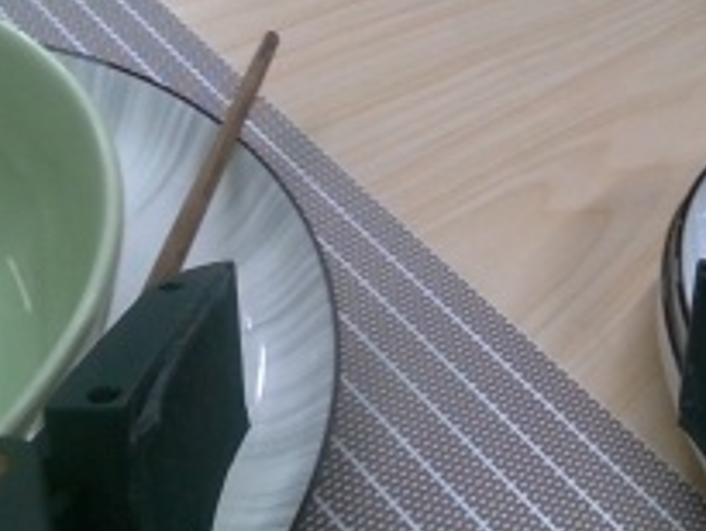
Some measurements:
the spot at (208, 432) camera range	85 millimeters
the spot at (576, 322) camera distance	216 millimeters
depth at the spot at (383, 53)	283 millimeters
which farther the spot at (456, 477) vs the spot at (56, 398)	the spot at (456, 477)
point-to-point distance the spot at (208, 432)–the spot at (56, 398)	20 millimeters
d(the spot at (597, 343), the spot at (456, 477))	64 millimeters
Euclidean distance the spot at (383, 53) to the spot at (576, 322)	130 millimeters
